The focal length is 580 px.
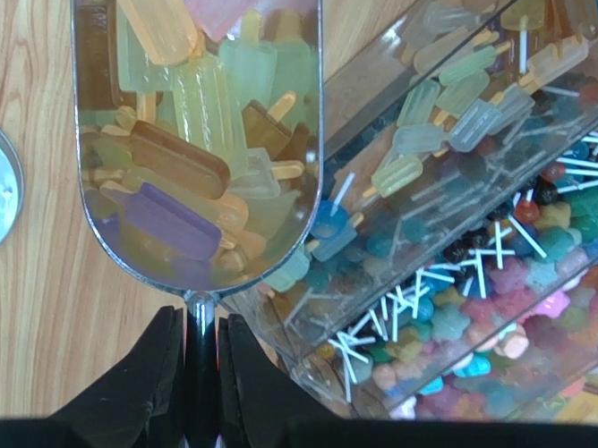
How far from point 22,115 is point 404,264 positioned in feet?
0.691

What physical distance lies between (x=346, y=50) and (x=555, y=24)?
0.097 metres

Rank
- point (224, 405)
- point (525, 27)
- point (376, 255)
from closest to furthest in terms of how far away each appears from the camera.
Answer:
1. point (224, 405)
2. point (525, 27)
3. point (376, 255)

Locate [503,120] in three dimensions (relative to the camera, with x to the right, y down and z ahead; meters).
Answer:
(0.103, -0.053, 0.321)

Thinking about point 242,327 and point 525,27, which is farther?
point 525,27

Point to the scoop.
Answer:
[87,134]

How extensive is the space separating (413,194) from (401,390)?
0.141 metres

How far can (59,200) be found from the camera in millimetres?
285

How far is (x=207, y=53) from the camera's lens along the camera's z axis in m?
0.122

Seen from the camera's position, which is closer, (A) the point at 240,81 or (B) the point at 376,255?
(A) the point at 240,81

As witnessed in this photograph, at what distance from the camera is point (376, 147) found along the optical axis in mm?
322

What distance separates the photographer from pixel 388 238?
0.335m

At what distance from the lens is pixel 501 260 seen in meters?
0.370

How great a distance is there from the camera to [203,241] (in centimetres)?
12.2

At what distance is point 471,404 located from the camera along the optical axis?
436mm

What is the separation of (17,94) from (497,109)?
0.239m

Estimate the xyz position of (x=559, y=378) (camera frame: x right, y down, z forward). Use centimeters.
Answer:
(17.6, 10.7, 42.1)

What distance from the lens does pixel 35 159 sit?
271 millimetres
